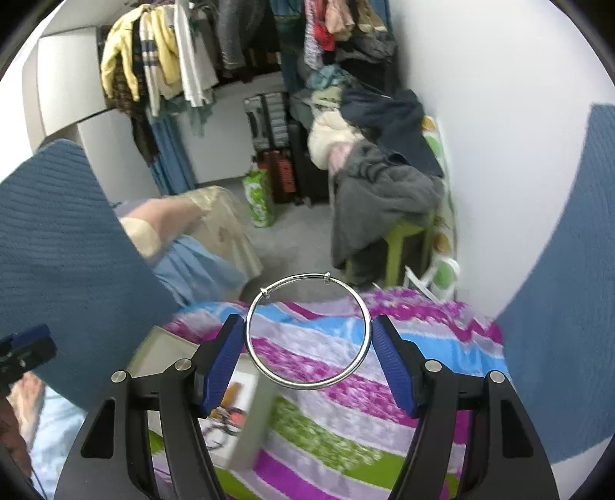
The 3D distance between the spot at pixel x=486, y=333 and the box at x=253, y=415 comes to 42.3 cm.
The 3D distance between the spot at pixel x=313, y=451 and the spot at pixel x=171, y=250 comes to 54.2 cm.
The 3D distance between the spot at pixel x=298, y=82 and the spot at pixel x=366, y=110 comes to 98.9 cm.
The 3D distance between the spot at pixel x=268, y=333 and the spot at pixel x=227, y=342 comes to 36.6 cm.
The box at x=253, y=415 appears at a camera distance of 26.2 cm.
The estimated depth of the spot at pixel x=366, y=110 from the camera is 82.7 cm.
Depth-wise, of the spot at pixel x=313, y=451 and the spot at pixel x=486, y=333, the nearer is the spot at pixel x=313, y=451.
